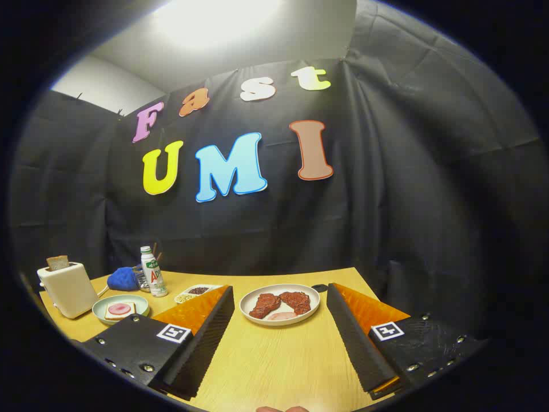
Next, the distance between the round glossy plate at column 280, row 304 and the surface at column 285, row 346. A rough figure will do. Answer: ~7 inches
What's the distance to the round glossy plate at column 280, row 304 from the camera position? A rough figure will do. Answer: ~17 inches
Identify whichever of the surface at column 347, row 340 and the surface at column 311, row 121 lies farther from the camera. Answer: The surface at column 311, row 121
